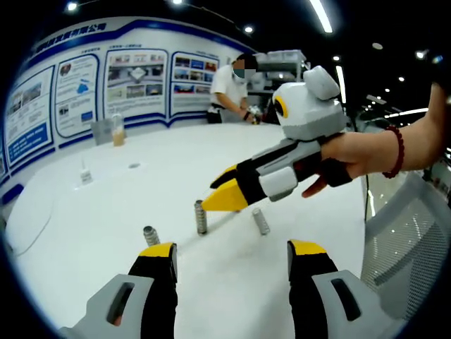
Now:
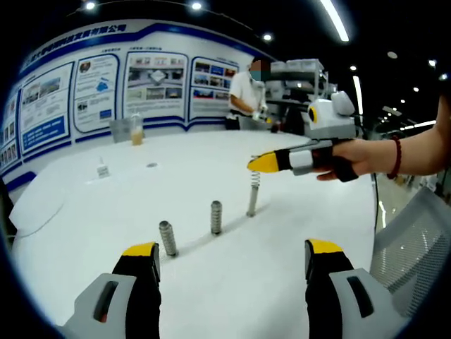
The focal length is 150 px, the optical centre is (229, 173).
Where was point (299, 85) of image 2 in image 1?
[281, 76]
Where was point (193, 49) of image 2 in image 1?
[173, 44]
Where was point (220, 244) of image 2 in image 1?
[206, 244]
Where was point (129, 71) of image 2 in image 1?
[109, 71]
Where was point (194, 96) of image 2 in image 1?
[174, 91]
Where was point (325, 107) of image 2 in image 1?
moved
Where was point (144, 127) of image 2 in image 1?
[125, 126]
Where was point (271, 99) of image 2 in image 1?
[253, 90]
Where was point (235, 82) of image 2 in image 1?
[217, 79]
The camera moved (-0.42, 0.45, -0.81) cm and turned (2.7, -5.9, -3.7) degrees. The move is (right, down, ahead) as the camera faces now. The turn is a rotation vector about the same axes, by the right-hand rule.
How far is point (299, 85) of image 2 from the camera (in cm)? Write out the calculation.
Match in image 1: (281, 76)
Lens distortion: too large to triangulate
Depth by eye ≈ 300.1 cm
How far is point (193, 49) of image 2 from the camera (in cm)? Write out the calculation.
Match in image 1: (173, 44)
Lens distortion: too large to triangulate
Depth by eye ≈ 170.3 cm
